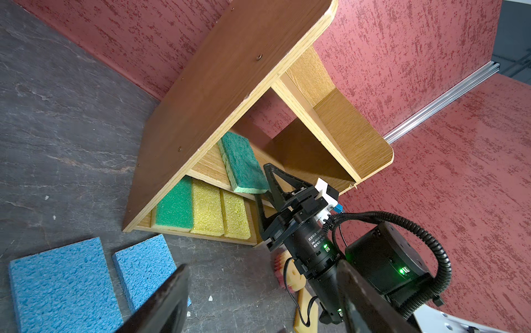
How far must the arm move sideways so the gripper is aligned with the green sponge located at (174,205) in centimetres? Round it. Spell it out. sixteen centimetres to the left
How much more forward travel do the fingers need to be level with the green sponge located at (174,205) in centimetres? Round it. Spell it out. twenty-three centimetres
